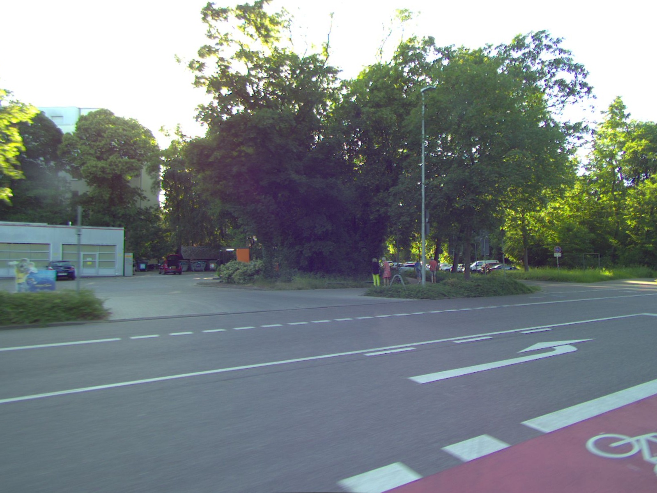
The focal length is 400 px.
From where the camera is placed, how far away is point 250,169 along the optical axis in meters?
21.7

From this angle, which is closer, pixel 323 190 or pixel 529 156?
pixel 529 156

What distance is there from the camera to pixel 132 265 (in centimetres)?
4010

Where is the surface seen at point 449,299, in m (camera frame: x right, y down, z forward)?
(4.34, 1.84, 14.59)

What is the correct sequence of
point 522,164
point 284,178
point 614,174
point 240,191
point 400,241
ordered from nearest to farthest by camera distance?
1. point 522,164
2. point 284,178
3. point 240,191
4. point 400,241
5. point 614,174

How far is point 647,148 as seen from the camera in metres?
46.4

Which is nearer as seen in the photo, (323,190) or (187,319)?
(187,319)

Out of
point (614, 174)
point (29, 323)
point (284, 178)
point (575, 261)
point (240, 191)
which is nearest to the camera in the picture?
point (29, 323)

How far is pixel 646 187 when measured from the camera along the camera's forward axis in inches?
1809

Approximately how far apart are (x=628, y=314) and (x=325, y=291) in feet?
34.2

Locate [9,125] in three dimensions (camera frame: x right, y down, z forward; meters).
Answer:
(-7.99, -2.90, 10.05)

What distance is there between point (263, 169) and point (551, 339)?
16963 mm

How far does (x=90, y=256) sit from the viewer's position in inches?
1357

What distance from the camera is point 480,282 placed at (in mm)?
18366

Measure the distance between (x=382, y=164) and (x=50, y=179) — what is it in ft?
140

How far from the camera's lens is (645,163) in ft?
163

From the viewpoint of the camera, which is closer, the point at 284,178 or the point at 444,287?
the point at 444,287

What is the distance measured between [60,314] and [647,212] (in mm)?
56406

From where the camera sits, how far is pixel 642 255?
46.7 meters

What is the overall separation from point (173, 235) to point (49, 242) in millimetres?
17051

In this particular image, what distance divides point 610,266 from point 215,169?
1499 inches

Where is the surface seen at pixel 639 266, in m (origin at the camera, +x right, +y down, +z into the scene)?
(31.12, 1.94, 40.94)

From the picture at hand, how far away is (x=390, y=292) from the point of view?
16.7 metres
